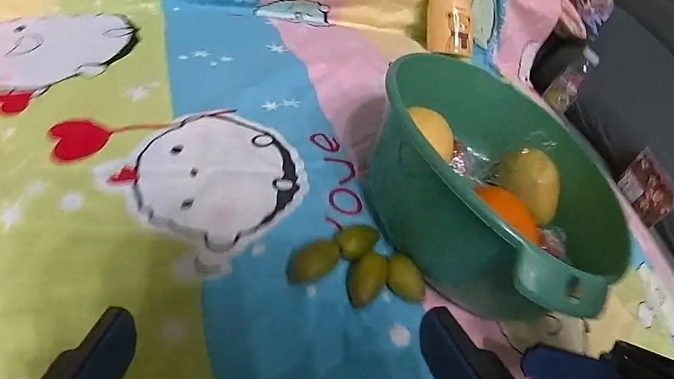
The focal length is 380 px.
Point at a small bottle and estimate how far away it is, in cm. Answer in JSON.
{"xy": [448, 15], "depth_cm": 44.1}
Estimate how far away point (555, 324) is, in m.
0.207
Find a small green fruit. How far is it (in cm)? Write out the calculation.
Location: (317, 259)
Edge pixels: (287, 274), (339, 248)
Apparent size = sqrt((339 - 287)^2 + (274 - 248)^2) = 58 px
Real size ≈ 3.0 cm
Depth = focal length * real size / apparent size = 380 * 3.0 / 58 = 19.7 cm
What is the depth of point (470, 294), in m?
0.179
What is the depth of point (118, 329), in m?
0.090
